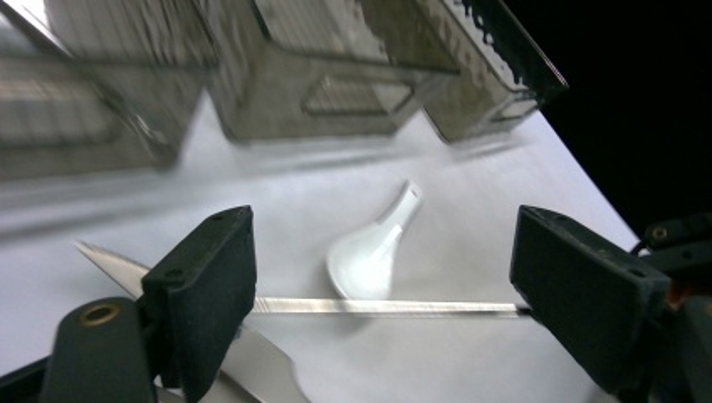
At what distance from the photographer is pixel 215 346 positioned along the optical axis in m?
0.076

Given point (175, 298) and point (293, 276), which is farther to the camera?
point (293, 276)

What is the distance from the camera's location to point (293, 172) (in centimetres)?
23.4

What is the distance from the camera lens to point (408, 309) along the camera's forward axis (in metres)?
0.228

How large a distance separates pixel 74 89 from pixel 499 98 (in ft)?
0.935

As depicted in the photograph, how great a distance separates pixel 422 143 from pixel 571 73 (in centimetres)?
91.7

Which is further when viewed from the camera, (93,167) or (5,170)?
(93,167)

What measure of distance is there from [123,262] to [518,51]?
1.454 feet

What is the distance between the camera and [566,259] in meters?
0.080

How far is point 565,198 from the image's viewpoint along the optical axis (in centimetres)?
43.5

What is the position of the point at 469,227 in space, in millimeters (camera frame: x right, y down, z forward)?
(95, 21, 305)

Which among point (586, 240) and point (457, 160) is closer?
point (586, 240)

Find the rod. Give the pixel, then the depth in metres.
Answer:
(387, 308), 0.219 metres

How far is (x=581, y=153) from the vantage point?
1.023 m

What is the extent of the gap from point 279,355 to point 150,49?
0.178 m

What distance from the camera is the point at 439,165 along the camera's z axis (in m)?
0.327

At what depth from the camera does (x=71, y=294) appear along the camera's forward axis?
143 mm

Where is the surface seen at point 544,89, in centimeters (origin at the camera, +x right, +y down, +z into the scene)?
(18.2, -10.8, 35.0)
